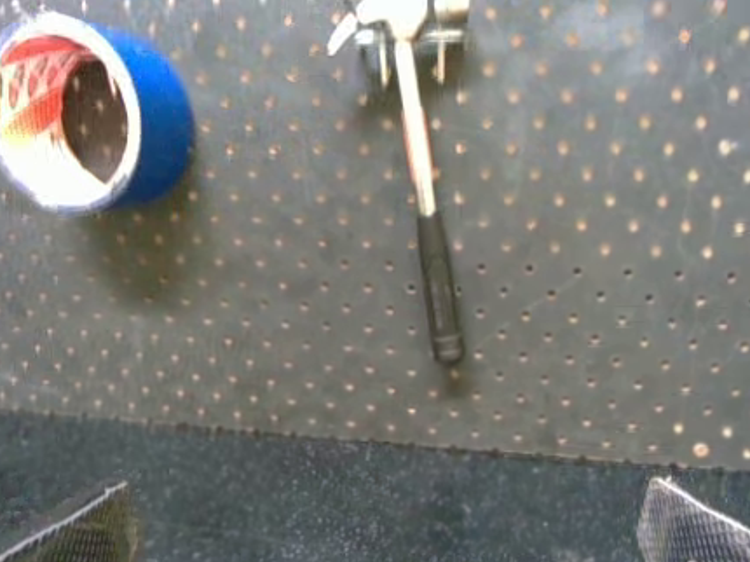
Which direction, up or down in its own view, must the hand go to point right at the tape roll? up
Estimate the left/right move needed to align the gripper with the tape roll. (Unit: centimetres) left: 17.7 cm
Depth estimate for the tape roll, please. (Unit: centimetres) 32.3 cm
